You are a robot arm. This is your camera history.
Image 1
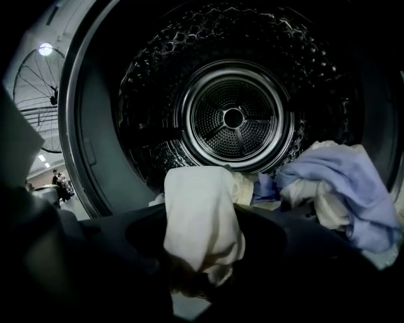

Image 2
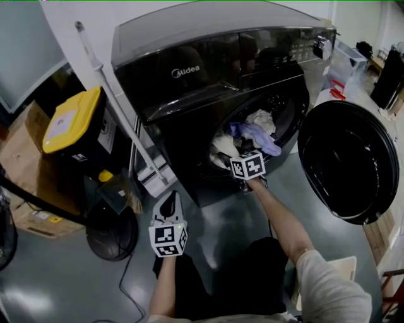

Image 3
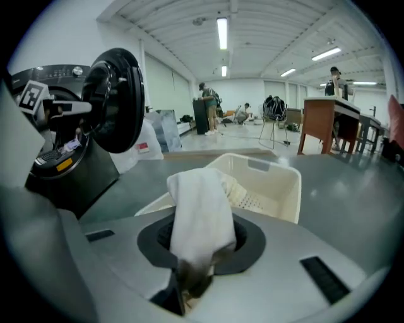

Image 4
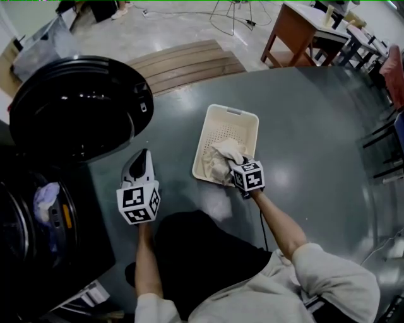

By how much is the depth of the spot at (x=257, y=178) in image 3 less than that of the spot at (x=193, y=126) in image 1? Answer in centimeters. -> 17.6
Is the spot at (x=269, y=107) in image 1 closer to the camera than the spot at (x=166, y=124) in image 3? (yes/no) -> yes
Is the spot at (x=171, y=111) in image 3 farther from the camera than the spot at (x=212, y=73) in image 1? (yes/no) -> yes
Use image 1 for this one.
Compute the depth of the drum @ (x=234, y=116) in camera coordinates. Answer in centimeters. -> 43.3
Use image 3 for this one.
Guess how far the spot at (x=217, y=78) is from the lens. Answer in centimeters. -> 469.5
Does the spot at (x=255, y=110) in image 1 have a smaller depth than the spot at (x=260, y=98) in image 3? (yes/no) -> yes
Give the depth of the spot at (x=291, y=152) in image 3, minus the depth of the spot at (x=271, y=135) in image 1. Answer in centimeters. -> 82.7
